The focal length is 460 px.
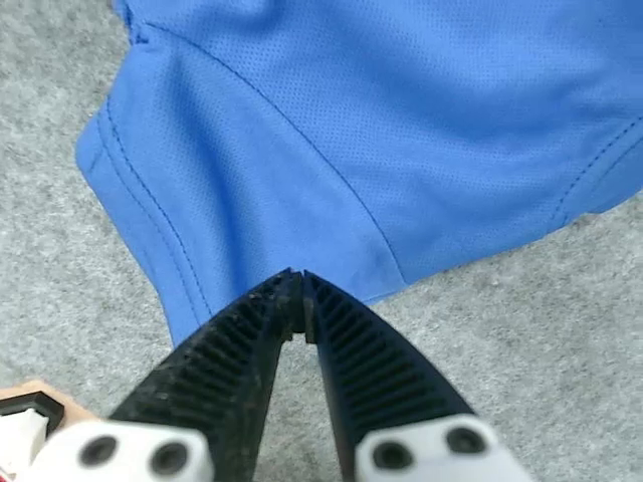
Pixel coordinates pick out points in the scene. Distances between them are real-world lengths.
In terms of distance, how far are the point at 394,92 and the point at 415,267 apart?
0.070 meters

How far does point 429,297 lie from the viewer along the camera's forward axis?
200 mm

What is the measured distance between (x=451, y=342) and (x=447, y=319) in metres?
0.013

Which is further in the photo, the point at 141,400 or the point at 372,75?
the point at 372,75

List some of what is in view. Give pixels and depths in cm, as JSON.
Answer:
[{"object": "blue fabric", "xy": [402, 130], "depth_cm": 17.1}]

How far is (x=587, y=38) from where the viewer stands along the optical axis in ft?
0.525

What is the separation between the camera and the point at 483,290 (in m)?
0.200

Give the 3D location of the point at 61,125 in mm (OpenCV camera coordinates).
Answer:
(-92, -40, 165)

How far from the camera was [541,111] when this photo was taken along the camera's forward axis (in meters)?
0.169

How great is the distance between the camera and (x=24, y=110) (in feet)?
0.534

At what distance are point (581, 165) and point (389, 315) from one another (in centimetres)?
9.7

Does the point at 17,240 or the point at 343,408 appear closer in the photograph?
the point at 343,408

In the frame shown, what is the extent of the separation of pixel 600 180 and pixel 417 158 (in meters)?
0.071

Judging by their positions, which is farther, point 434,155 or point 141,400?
point 434,155

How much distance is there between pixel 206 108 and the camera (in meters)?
0.164

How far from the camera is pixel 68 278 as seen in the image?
0.615 ft

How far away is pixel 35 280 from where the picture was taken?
7.36 inches

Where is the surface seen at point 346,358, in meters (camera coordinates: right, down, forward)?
(0.007, 0.027, 0.098)
